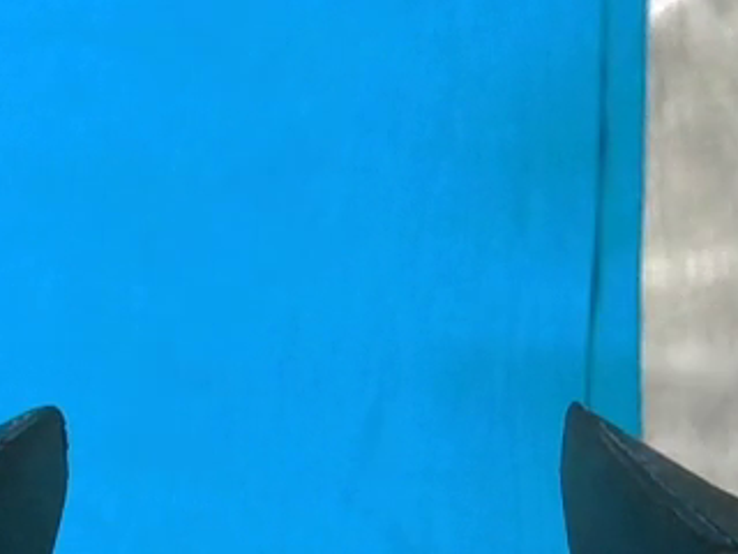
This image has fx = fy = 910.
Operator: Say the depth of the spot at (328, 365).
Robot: About 279 millimeters.
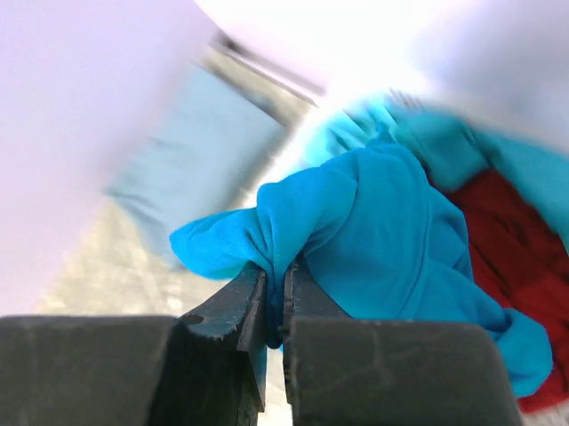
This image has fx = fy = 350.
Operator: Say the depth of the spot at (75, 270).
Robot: About 637 millimeters.
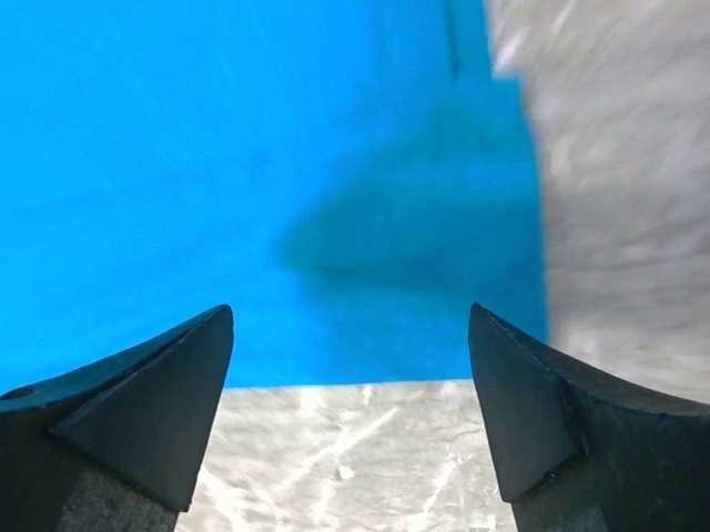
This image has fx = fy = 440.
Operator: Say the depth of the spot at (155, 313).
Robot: About 207 millimeters.
